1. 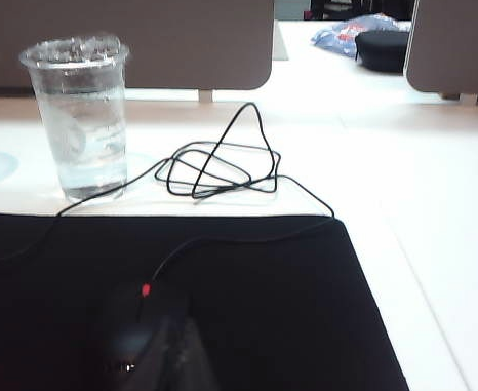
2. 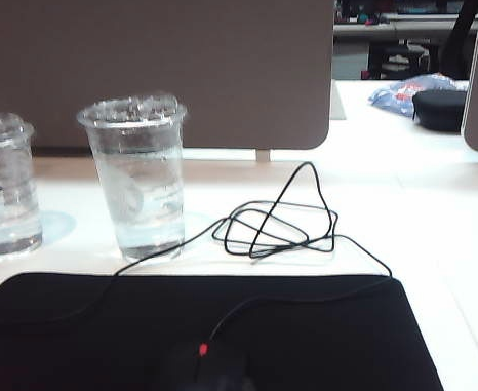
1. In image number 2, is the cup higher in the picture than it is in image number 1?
No.
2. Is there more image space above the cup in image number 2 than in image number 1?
Yes.
